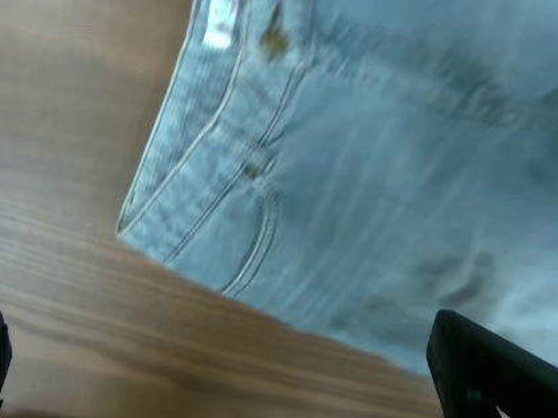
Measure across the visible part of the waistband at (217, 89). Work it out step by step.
Physical size ~ 7.6 cm
Edge pixels: (174, 77), (279, 108)
Size in pixels = sqrt((279 - 174)**2 + (108 - 77)**2) = 109 px
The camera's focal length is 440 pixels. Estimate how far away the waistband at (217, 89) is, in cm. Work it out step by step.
Distance from the camera = focal length * physical size / size in pixels = 440 * 7.6 / 109 = 30.7 cm
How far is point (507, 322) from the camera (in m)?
0.38
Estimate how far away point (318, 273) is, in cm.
34.3
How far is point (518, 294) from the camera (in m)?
0.37
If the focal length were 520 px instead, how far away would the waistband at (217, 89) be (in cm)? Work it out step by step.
Distance from the camera = focal length * physical size / size in pixels = 520 * 7.6 / 109 = 36.3 cm
